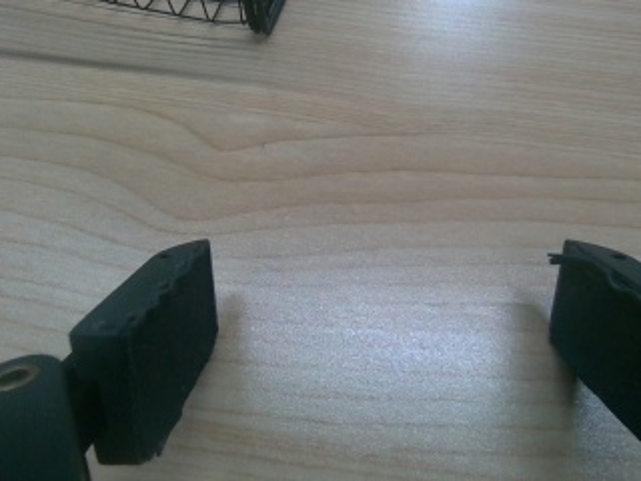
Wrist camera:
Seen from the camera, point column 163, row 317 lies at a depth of 7.2 cm.
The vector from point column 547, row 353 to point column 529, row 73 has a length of 9.5 cm.
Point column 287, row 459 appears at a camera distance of 9.3 cm.
